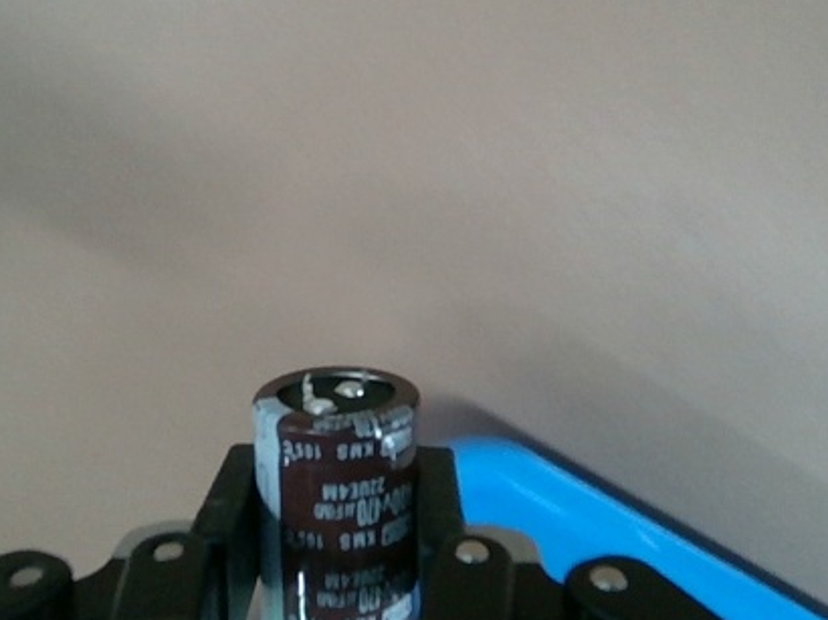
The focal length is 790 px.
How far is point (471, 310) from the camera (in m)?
0.310
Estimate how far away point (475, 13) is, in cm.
28.9
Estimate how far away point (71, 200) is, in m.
0.296
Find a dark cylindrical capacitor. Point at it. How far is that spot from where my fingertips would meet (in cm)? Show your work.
Where the fingertips would meet: at (339, 518), depth ≈ 16.4 cm
Dark cylindrical capacitor: at (334, 425), depth ≈ 13.0 cm
Forward = object depth − fingertip depth = 13.0 − 16.4 = -3.4 cm
Right of the fingertips ≈ 0.1 cm
Down from the fingertips ≈ -2.9 cm
Total distance = √(forward² + right² + down²) = √((-3.4)² + 0.1² + (-2.9)²) = 4.5 cm
